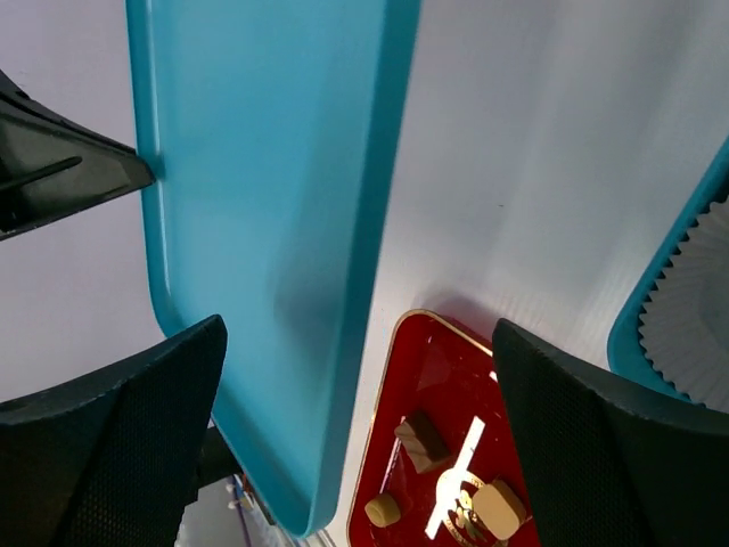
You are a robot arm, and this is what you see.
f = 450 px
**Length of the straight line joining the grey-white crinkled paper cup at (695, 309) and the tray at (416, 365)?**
about 164 mm

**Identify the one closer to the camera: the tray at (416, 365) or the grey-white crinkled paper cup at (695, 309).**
the grey-white crinkled paper cup

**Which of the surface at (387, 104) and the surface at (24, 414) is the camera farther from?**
the surface at (387, 104)

